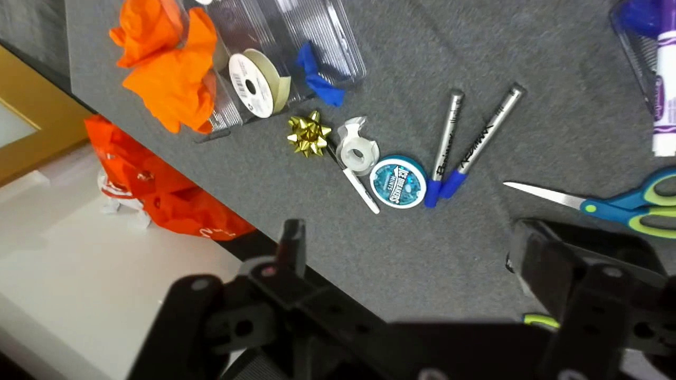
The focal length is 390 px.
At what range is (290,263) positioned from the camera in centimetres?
12.4

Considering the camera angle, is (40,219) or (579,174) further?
(40,219)

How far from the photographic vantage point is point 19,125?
6.112 feet

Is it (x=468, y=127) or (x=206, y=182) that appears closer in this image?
(x=468, y=127)

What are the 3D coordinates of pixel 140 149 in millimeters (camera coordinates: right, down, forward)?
(-807, -177, 1584)

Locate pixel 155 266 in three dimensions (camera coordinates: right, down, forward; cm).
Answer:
(-87.6, 35.5, 185.9)

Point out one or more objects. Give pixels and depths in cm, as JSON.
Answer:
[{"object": "round teal-and-white mint tin", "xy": [396, 182], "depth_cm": 53.2}, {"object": "cream-edged white spool", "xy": [261, 87], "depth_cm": 45.9}]

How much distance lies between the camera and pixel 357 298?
2.436 feet

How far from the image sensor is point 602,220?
45.3 centimetres

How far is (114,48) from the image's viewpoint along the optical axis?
0.655m

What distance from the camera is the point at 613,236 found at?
17.81 inches

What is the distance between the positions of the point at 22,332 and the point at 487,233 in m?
1.784

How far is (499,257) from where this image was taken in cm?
54.3

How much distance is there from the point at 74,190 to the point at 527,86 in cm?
210.6

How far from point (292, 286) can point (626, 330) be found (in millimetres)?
79

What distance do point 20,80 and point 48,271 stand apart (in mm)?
1053

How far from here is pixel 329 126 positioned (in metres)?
0.551

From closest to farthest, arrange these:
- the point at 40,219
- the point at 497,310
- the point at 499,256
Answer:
the point at 499,256 → the point at 497,310 → the point at 40,219
